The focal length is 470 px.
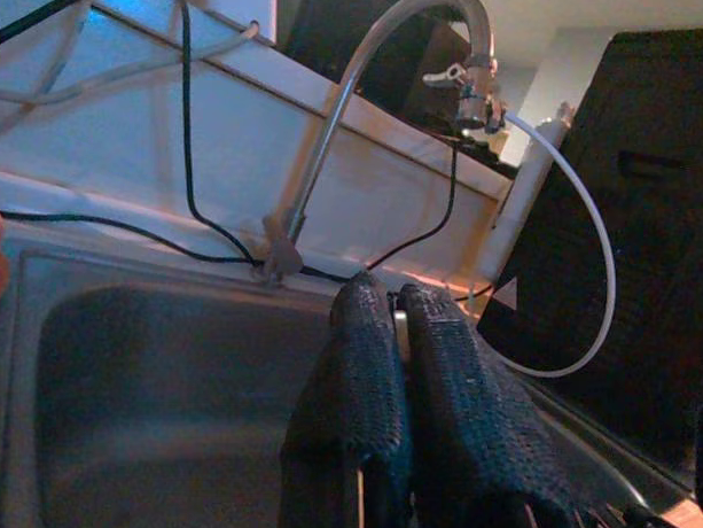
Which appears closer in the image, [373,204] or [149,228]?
[149,228]

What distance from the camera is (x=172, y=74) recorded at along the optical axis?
17.61 inches

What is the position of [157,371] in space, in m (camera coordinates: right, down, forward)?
(-0.186, 0.104, 0.447)

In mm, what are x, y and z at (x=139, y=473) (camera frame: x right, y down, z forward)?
(-196, 194, 429)

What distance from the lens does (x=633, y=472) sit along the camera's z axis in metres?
0.442

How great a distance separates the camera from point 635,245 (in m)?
0.520

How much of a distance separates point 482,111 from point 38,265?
365 mm

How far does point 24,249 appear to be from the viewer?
371 millimetres

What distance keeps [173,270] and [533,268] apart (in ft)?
1.446

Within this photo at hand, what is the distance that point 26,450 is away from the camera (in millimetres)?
208

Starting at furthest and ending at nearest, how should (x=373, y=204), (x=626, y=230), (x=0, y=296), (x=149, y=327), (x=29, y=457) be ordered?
(x=373, y=204) > (x=626, y=230) > (x=149, y=327) > (x=0, y=296) > (x=29, y=457)

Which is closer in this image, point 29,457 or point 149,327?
point 29,457

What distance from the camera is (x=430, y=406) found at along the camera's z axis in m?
0.065

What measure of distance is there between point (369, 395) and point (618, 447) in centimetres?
52.6

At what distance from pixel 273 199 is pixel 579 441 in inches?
16.53

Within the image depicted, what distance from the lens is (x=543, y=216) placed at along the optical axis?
61.6 cm

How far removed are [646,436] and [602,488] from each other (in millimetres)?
100

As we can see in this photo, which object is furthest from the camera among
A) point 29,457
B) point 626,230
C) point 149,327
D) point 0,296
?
point 626,230

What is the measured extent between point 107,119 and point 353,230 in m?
0.320

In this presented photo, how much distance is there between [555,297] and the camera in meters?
0.574

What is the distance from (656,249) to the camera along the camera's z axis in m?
0.502

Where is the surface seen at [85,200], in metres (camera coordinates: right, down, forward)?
(-0.256, -0.061, 0.449)

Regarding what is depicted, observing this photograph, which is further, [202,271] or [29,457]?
[202,271]
